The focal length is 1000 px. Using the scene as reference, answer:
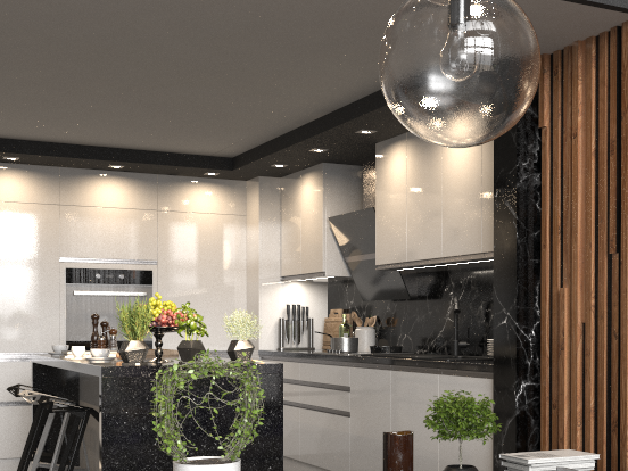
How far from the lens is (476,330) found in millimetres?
6170

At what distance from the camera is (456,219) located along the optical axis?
18.5 feet

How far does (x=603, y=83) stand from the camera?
4.40 m

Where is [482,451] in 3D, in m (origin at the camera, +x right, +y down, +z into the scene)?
(0.86, 1.10, 4.95)

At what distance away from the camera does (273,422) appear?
5020 mm

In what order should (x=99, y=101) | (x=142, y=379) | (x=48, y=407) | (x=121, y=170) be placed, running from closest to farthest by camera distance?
(x=142, y=379) → (x=48, y=407) → (x=99, y=101) → (x=121, y=170)

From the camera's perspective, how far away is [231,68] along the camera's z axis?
17.2 ft

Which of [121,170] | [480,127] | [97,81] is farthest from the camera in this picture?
[121,170]

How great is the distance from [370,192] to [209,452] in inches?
109

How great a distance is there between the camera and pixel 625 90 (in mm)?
4240

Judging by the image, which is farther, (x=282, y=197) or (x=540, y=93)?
(x=282, y=197)

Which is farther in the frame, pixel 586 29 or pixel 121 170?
pixel 121 170

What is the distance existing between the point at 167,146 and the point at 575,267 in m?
3.82

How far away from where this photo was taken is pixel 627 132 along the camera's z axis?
4.21 meters

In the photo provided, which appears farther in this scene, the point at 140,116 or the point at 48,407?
the point at 140,116

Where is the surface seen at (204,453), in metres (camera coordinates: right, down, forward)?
(-0.54, 1.07, 4.87)

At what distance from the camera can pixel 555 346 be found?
4.60 meters

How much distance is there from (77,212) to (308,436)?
8.24 ft

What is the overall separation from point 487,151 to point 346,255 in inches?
84.9

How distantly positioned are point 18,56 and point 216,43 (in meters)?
1.02

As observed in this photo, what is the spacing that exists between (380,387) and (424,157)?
1.42 meters

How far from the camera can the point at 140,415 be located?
476 centimetres

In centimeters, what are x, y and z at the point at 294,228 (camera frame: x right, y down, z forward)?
(-15, -5, 792)
